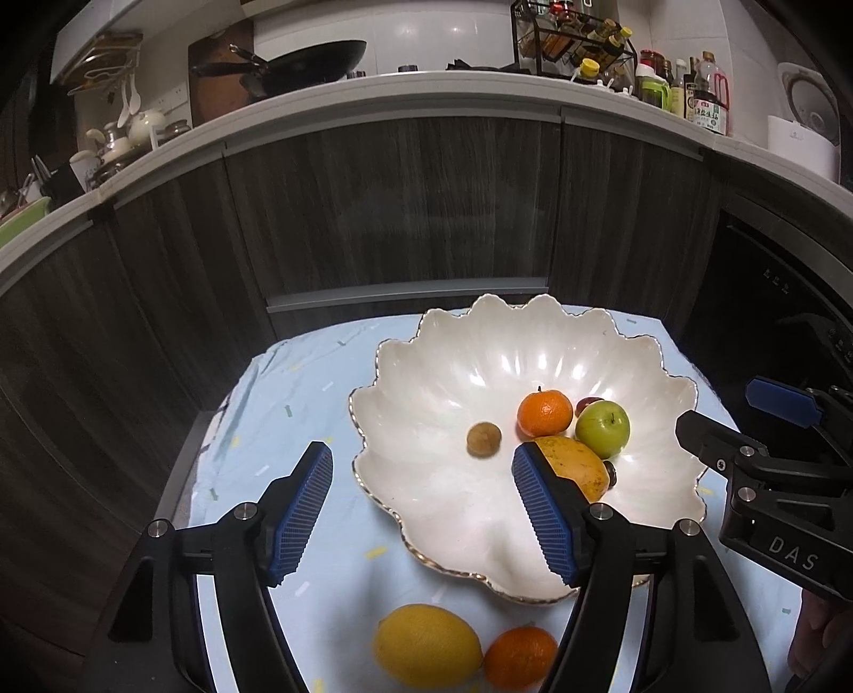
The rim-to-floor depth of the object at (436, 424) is 2.4 inches.
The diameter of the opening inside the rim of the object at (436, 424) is 10.3 inches.
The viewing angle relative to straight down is 52°.
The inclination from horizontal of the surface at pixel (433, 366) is 49°.
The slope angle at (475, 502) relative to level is 4°.
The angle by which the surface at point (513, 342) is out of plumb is 41°.
